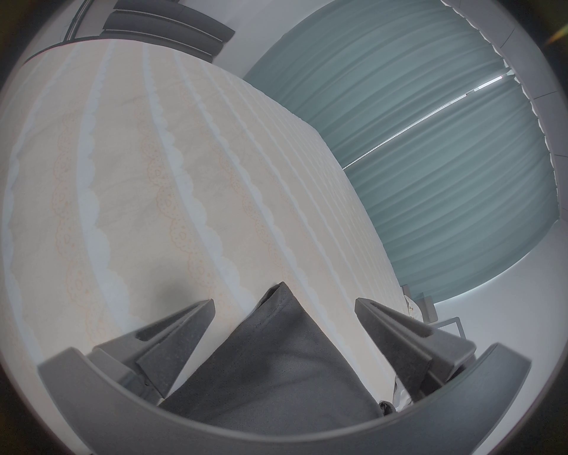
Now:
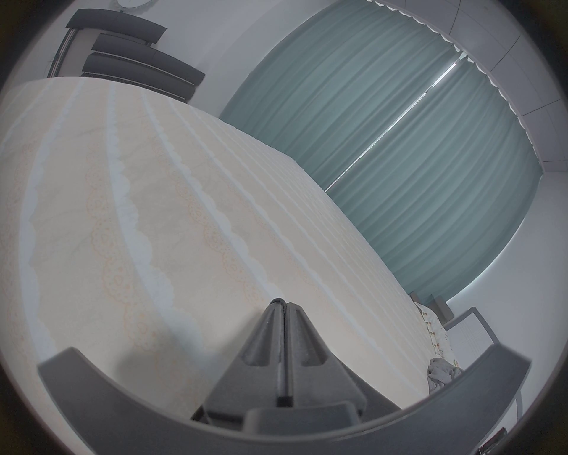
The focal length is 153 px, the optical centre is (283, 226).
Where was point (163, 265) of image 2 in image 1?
[215, 226]
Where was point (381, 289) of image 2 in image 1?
[375, 273]
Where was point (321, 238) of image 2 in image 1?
[331, 217]
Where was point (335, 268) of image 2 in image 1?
[338, 245]
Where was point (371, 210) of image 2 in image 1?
[385, 197]
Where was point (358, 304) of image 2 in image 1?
[351, 280]
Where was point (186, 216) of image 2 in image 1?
[229, 187]
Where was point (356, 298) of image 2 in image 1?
[350, 274]
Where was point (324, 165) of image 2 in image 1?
[348, 142]
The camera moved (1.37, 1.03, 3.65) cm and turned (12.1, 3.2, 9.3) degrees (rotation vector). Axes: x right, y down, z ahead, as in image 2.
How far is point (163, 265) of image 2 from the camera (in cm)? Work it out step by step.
Match in image 1: (215, 226)
Lens distortion: too large to triangulate
Depth ~ 8.0 cm
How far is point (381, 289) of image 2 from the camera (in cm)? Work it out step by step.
Match in image 1: (375, 273)
Lens distortion: too large to triangulate
Depth ~ 40.8 cm
